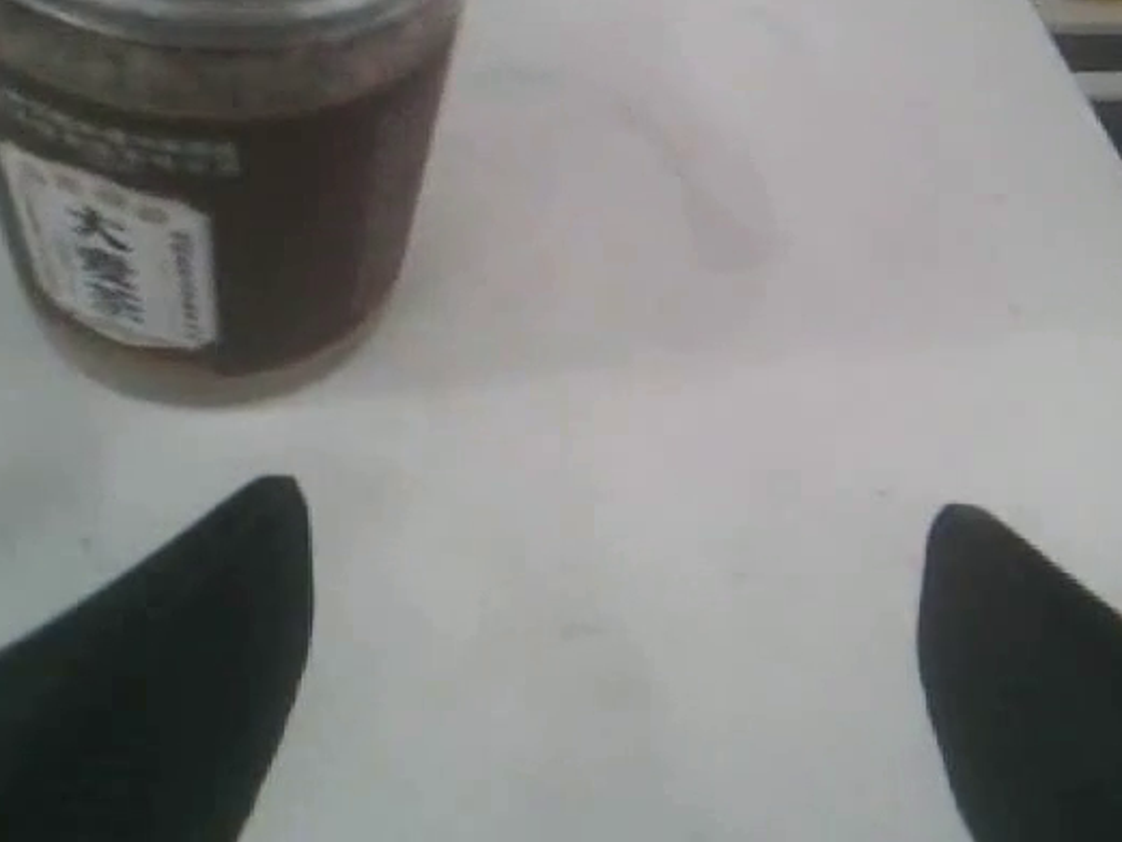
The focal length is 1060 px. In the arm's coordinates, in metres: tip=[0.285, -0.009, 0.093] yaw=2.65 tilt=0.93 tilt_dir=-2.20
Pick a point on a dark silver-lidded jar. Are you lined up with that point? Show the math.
Dark silver-lidded jar: at (209, 117)
Where the gripper would land, going straight down: (517, 717)
Gap right in the picture ≈ -0.054 m
Gap up in the picture ≈ 0.053 m
Picture right, in the arm's axes = (cos(yaw), sin(yaw)) = (cos(2.65), sin(2.65)) = (-0.882, 0.472)
Picture up, in the arm's axes = (-sin(yaw), cos(yaw)) = (-0.472, -0.882)
Move = gap right × picture right + gap up × picture up = -0.054 × (-0.882, 0.472) + 0.053 × (-0.472, -0.882) = (0.023, -0.072) m
New position = tip + move = (0.285, -0.009) + (0.023, -0.072) = (0.308, -0.081) m
Distance to move = √(0.023² + (-0.072)²) = 0.076 m
Lined up (within 0.02 m)? 0.076 ≥ 0.02, so no
